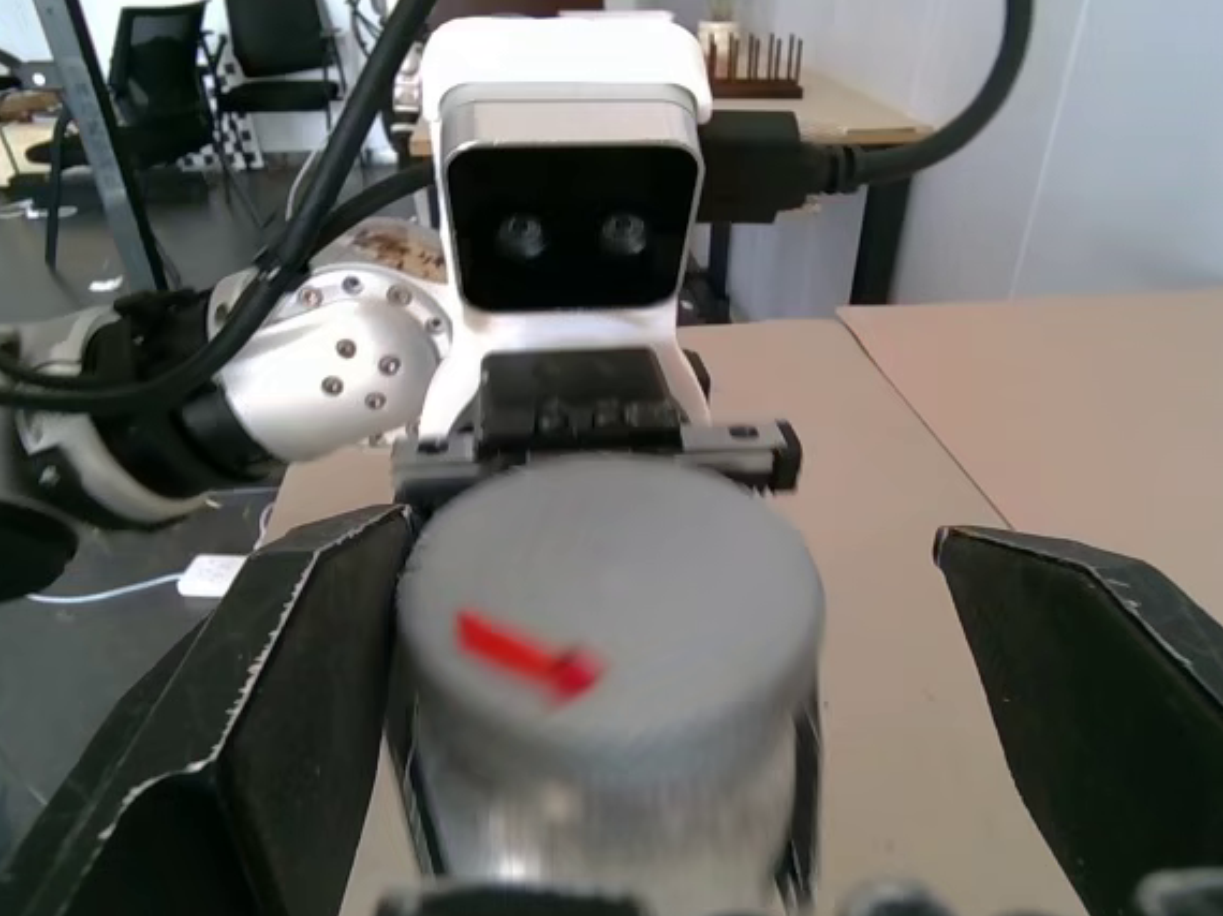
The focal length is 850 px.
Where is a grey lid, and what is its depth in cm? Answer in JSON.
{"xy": [640, 563], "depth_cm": 9.8}
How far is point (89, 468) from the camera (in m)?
0.236
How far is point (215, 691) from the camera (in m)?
0.061
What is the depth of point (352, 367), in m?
0.226
